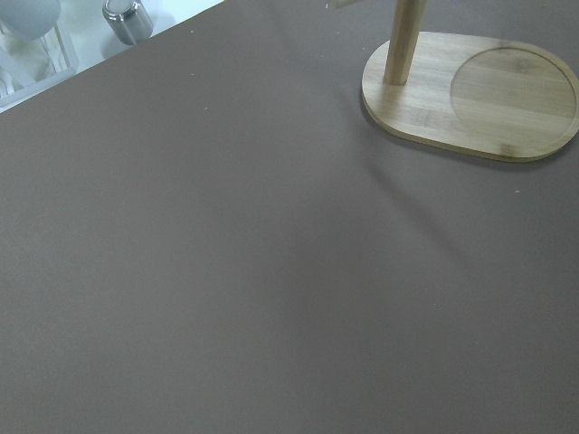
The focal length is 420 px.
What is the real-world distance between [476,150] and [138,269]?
34.6 cm

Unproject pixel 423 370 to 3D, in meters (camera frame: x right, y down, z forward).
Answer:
(0.112, 0.127, 0.353)

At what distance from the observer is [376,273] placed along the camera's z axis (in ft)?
1.259

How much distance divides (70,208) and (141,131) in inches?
4.32

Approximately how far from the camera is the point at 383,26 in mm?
475

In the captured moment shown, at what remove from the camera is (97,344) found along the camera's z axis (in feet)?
1.269

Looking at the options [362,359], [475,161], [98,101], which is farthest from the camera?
[98,101]

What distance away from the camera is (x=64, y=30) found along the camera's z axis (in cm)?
65.2

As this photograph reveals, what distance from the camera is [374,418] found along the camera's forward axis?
34.5cm

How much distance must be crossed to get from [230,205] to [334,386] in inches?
7.64

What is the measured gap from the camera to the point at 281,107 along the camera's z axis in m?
0.452

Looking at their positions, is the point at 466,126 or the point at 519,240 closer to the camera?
the point at 519,240

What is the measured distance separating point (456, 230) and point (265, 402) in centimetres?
23.0

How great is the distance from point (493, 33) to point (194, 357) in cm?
45.4

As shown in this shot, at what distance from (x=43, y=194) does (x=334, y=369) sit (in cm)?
34.7

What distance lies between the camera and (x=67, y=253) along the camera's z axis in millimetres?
420

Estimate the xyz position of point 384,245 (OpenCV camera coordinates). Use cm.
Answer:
(8.8, 2.4, 39.1)

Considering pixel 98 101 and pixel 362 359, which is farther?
pixel 98 101

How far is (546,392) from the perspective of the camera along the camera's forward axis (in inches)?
13.33

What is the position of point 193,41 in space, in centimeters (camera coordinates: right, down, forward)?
(-11.4, -21.0, 49.5)

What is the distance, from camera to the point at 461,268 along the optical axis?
0.378 m

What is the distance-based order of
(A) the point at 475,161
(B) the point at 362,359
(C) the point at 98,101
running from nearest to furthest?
(B) the point at 362,359, (A) the point at 475,161, (C) the point at 98,101

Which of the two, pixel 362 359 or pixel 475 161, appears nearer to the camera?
pixel 362 359
